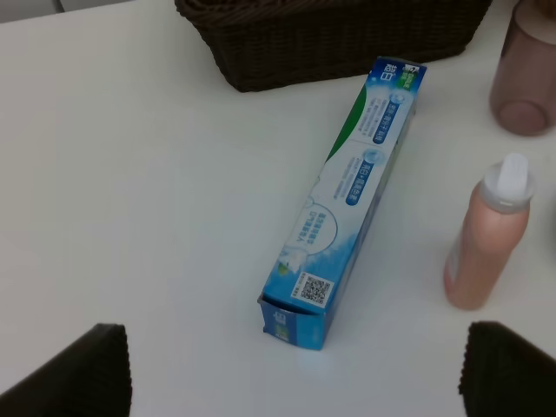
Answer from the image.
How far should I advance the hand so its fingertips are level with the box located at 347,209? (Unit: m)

0.217 metres

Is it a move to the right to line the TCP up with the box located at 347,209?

yep

